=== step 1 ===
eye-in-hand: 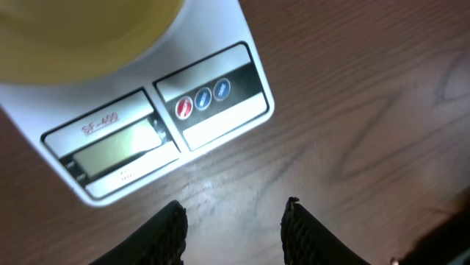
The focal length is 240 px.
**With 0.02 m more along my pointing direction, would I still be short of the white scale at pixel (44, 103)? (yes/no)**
Yes.

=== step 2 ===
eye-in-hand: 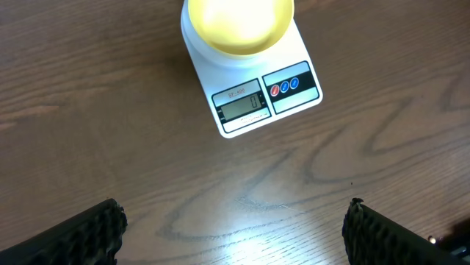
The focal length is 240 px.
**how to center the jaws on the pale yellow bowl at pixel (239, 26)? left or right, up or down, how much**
To line the gripper up with the pale yellow bowl at pixel (239, 26), it should move 0.003 m right and 0.060 m up.

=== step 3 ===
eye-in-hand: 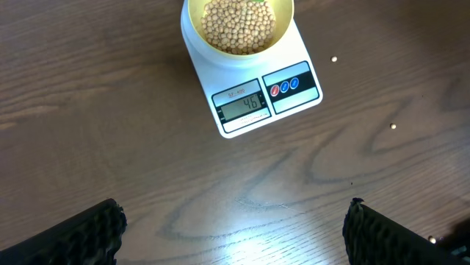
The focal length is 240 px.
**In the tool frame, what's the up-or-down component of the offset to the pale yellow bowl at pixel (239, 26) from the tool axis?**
In the gripper's frame, the pale yellow bowl at pixel (239, 26) sits relative to its pointing line, up or down, at 0.060 m up.

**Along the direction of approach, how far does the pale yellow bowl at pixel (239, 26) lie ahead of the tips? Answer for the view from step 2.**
Depth-wise, along the approach, the pale yellow bowl at pixel (239, 26) lies in front of the fingers by 0.262 m.

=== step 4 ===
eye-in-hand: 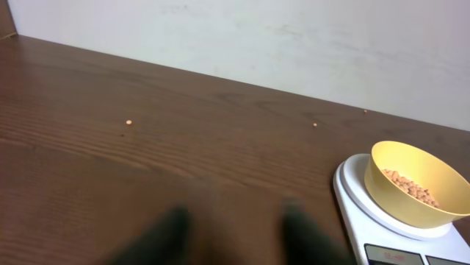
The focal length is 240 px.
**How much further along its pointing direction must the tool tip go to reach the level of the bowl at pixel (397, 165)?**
The remaining forward travel before the fingers are even with the bowl at pixel (397, 165) is 0.214 m.

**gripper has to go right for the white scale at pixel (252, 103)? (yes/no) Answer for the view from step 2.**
Yes.

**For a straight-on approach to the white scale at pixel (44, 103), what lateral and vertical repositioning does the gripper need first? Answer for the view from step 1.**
Pointing the fingers straight at the white scale at pixel (44, 103) calls for a shift of 0.110 m left and 0.027 m up.

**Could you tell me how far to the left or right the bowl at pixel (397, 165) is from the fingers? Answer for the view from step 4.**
Measured sideways from the fingers, the position of the bowl at pixel (397, 165) is 0.231 m right.

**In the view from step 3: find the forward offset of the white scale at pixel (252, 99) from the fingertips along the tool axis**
The axial distance from the jaws to the white scale at pixel (252, 99) is 0.237 m.

